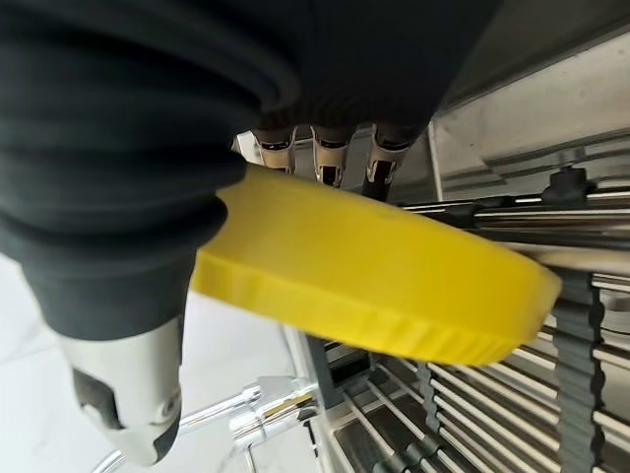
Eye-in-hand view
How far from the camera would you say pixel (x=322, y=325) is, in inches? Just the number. 4.1
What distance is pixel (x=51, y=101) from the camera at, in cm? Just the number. 3.8
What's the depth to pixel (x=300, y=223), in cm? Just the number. 9.1
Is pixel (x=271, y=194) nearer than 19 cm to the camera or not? yes
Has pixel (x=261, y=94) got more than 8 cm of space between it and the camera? no
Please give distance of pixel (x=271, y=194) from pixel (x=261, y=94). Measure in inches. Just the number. 1.4
